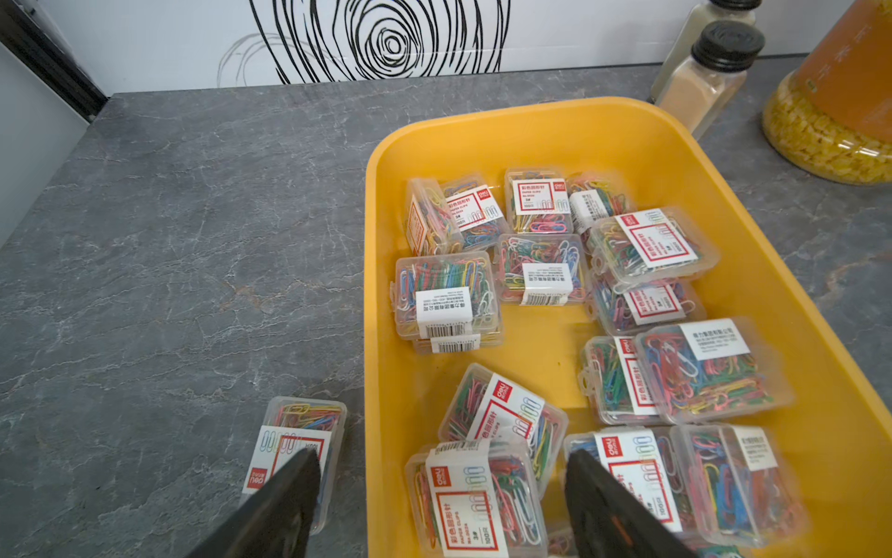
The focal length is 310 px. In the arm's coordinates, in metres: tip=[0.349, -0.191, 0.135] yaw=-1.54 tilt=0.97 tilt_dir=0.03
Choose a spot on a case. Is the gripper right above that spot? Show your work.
Case: pixel (475, 497)
Going straight down, the gripper lands at: (445, 461)
Offset right in the image: about 0.017 m
Offset up in the image: about -0.016 m
Image right, in the arm's axes = (cos(yaw), sin(yaw)) = (cos(-1.54), sin(-1.54)) = (0.031, -1.000)
Image up, in the arm's axes = (-sin(yaw), cos(yaw)) = (1.000, 0.031)
Move = offset right * image right + offset up * image up = 0.017 * (0.031, -1.000) + (-0.016) * (1.000, 0.031) = (-0.015, -0.017) m
New position = tip + move = (0.349, -0.191) + (-0.015, -0.017) = (0.334, -0.208) m
Length of the move = sqrt((-0.015)^2 + (-0.017)^2) = 0.023 m
Lined up (within 0.02 m)? 0.023 >= 0.02, so no
